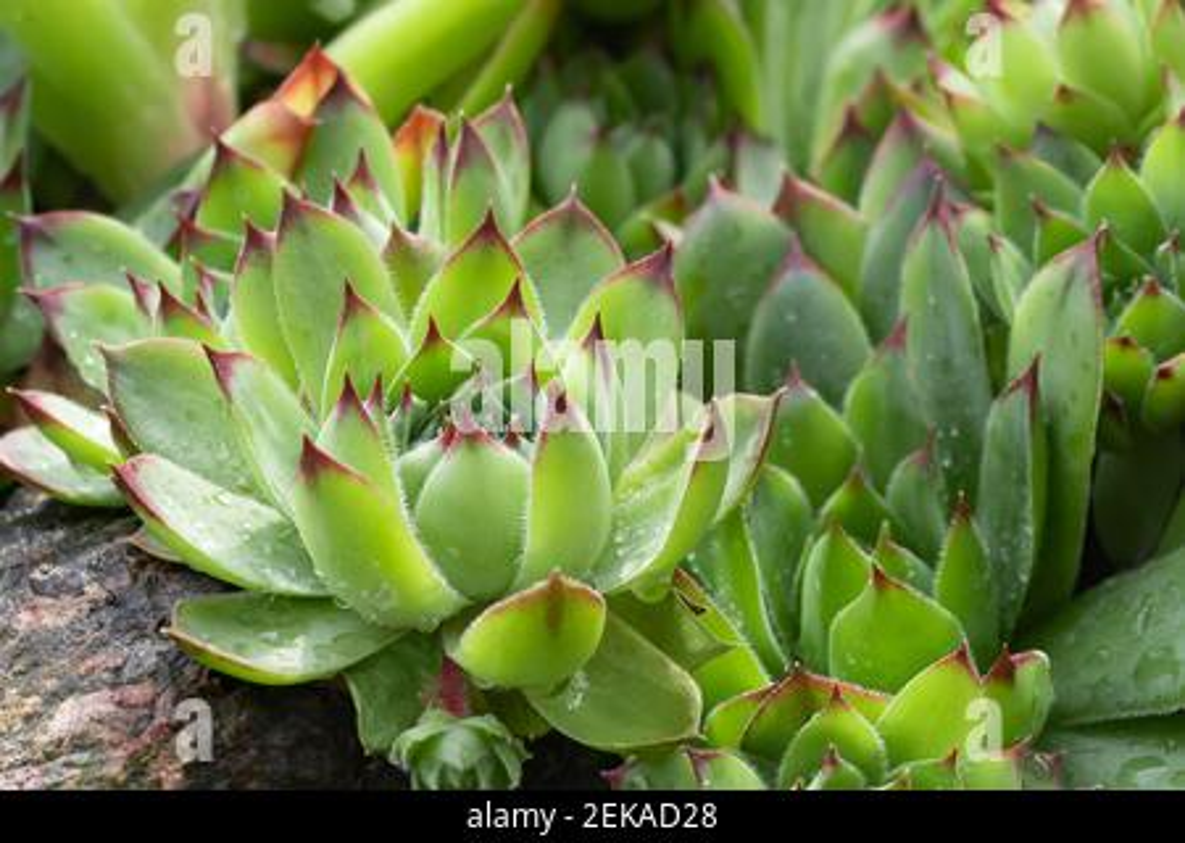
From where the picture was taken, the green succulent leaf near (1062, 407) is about 32.8 centimetres away.
